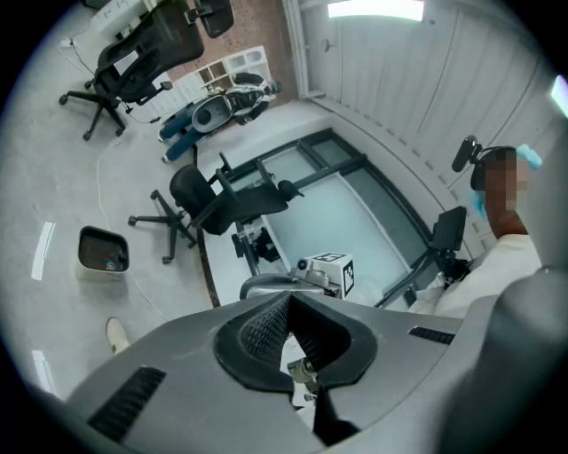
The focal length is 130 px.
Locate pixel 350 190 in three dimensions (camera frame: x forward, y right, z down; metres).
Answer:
(1.695, 0.864, -0.506)

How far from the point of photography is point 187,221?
1.193 m

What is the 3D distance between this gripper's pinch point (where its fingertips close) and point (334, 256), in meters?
0.148

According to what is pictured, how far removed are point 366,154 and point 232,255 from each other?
2362mm

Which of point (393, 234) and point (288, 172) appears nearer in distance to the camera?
point (393, 234)

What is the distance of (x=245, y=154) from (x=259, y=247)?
5.089ft

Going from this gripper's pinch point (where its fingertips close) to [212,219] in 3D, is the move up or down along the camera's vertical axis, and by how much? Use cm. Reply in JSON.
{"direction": "up", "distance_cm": 11.0}

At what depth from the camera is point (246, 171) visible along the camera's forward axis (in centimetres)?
220.2

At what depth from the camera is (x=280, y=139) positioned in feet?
6.612

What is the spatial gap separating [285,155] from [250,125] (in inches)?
39.12

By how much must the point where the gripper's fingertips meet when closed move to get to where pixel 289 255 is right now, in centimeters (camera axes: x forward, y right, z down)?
(142.7, 2.9, 28.0)

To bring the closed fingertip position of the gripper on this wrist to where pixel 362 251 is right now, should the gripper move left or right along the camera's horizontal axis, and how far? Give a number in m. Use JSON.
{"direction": "right", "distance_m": 0.851}

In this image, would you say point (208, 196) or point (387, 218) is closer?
point (208, 196)

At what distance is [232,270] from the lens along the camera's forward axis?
1.206 meters

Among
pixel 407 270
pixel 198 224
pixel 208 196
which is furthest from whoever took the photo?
pixel 407 270

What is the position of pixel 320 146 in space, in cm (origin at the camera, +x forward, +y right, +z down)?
(225.1, 63.9, -150.8)

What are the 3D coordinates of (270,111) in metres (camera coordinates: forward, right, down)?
(2.333, -0.349, -2.484)

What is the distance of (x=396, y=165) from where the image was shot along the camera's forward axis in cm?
140.5

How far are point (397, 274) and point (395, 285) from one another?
14.2 cm

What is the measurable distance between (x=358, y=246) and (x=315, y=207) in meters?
0.704

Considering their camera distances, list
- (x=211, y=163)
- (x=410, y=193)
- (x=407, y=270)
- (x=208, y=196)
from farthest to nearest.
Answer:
(x=211, y=163), (x=410, y=193), (x=407, y=270), (x=208, y=196)

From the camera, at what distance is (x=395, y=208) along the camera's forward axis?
1560 mm

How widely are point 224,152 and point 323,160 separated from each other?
5.288 ft

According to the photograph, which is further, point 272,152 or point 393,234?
point 272,152

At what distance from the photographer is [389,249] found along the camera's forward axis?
1329 mm

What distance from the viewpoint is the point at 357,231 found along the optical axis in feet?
4.864

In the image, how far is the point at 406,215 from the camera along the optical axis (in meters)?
1.467
